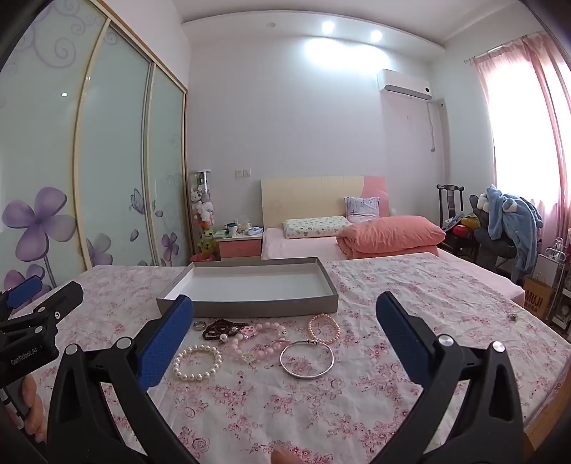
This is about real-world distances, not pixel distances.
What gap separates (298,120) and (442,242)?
2156mm

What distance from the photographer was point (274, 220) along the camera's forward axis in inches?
94.65

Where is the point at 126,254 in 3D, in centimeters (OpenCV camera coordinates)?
(-109.8, 15.8, 123.2)

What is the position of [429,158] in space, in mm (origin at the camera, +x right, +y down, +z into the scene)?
(2004, -1019, 2453)

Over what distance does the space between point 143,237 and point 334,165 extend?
2086 mm

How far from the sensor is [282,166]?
2.384m

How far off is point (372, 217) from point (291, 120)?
1.417 m

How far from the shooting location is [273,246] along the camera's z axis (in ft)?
5.984

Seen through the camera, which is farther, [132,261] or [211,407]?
[132,261]

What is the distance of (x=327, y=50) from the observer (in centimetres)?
209.8

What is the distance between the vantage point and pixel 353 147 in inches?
93.76

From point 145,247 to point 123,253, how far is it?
0.291m

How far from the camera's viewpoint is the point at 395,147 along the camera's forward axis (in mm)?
2402

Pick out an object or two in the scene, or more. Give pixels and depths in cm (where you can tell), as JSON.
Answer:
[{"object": "cardboard box", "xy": [539, 302]}, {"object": "bed", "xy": [309, 248], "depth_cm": 170.7}, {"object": "wardrobe", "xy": [106, 161], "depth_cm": 100.3}, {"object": "thin silver bangle", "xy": [307, 358]}, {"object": "pink pearl bracelet", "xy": [323, 328]}, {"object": "nightstand", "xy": [238, 246], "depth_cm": 216.0}]

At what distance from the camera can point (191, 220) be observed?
2353mm

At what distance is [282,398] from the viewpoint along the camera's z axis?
0.186 metres

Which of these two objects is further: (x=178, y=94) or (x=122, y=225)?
(x=178, y=94)

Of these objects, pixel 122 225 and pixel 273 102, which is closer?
pixel 122 225
